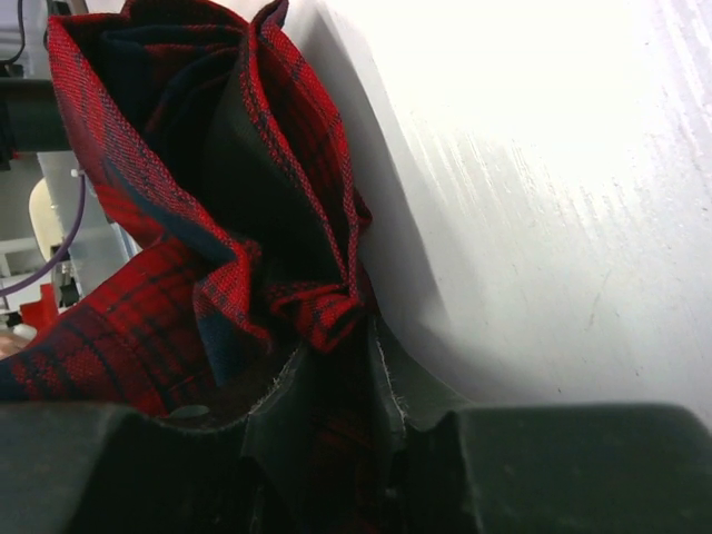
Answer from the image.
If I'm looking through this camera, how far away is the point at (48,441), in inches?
1.3in.
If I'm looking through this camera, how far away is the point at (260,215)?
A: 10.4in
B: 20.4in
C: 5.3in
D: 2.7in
C: 5.3in
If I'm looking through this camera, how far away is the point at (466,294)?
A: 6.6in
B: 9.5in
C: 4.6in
C: 4.6in
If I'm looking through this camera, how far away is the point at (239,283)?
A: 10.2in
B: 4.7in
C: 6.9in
B: 4.7in
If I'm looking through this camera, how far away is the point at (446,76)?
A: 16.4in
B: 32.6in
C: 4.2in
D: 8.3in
C: 4.2in
